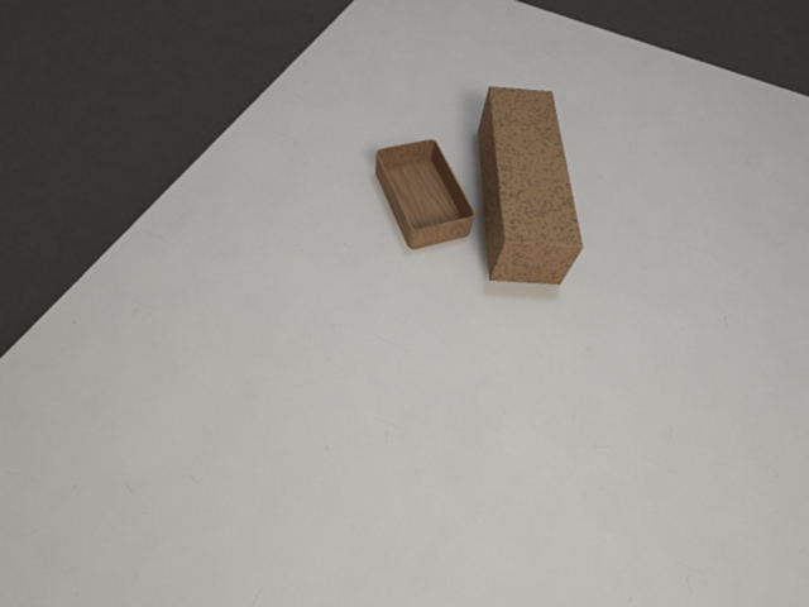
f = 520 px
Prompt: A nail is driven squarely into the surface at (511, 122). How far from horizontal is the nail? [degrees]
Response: About 90 deg

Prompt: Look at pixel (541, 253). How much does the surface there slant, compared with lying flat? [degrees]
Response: About 90 deg

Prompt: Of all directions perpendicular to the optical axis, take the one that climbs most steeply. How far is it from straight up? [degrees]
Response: About 59 deg

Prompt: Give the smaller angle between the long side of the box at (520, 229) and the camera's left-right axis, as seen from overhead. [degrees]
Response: About 89 deg

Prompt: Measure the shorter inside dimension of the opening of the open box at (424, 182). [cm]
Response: About 5.9 cm

